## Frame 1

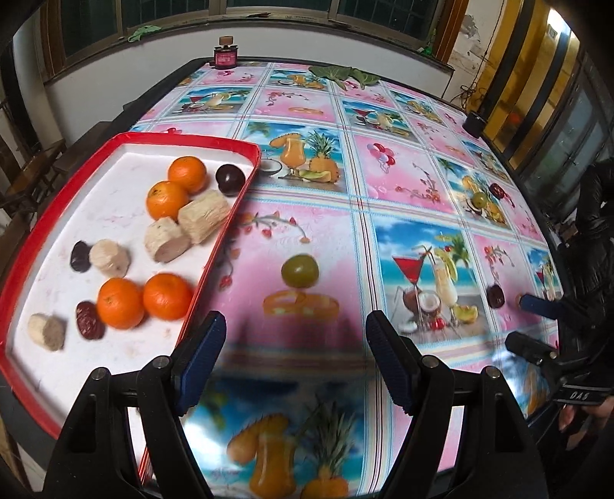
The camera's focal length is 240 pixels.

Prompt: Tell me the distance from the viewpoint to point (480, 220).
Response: Point (480, 220) appears at a camera distance of 251 mm.

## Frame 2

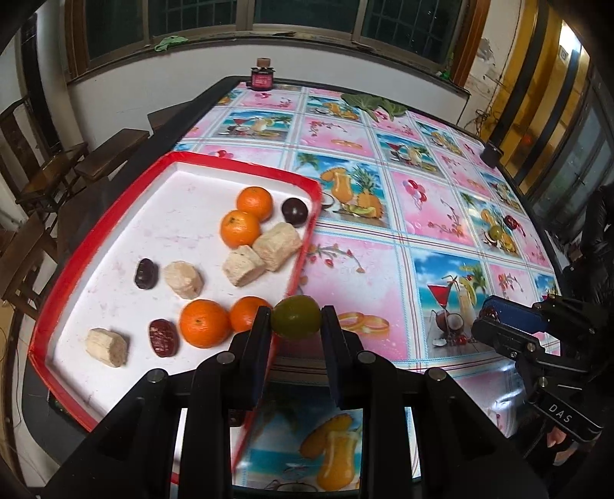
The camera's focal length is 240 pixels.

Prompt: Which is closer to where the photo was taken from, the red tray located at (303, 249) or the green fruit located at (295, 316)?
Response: Of the two, the red tray located at (303, 249) and the green fruit located at (295, 316), the one nearest the camera is the green fruit.

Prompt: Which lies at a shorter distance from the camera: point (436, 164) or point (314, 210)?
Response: When point (436, 164) and point (314, 210) are compared by distance to the camera, the closer is point (314, 210).

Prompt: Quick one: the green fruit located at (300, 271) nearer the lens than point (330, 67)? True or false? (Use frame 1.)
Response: true

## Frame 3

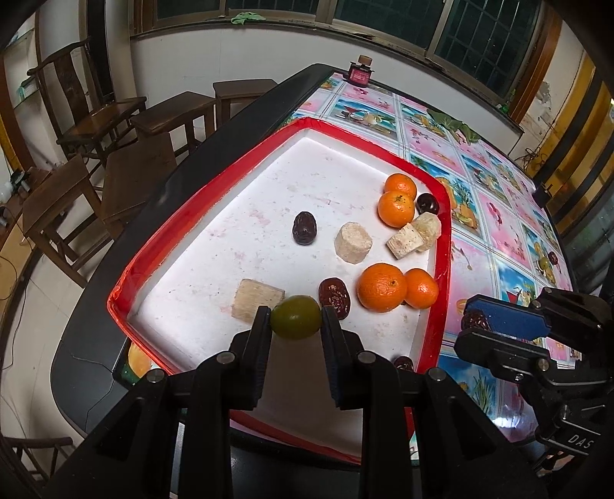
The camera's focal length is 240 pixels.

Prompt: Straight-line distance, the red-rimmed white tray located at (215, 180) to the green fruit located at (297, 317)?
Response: The distance of the red-rimmed white tray located at (215, 180) from the green fruit located at (297, 317) is about 127 mm.

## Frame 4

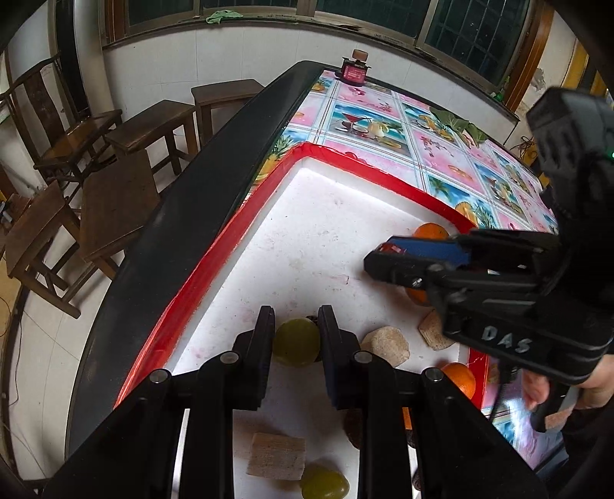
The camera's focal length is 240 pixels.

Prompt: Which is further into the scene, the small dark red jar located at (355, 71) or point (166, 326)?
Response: Of the small dark red jar located at (355, 71) and point (166, 326), the more remote from the camera is the small dark red jar located at (355, 71).

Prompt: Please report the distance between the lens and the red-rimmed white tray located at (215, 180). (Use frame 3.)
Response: The camera sees the red-rimmed white tray located at (215, 180) at a depth of 176 mm.

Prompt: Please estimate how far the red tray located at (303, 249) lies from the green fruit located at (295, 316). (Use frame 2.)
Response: The Euclidean distance from the red tray located at (303, 249) to the green fruit located at (295, 316) measures 97 mm.

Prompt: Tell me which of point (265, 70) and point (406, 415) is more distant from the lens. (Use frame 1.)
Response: Between point (265, 70) and point (406, 415), the one lying at greater depth is point (265, 70).

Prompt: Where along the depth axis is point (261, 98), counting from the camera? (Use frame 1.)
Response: Along the camera's viewing axis, point (261, 98) is 339 mm out.

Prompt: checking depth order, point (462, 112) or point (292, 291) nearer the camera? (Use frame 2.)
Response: Looking at point (462, 112) and point (292, 291), the camera sits closer to point (292, 291).

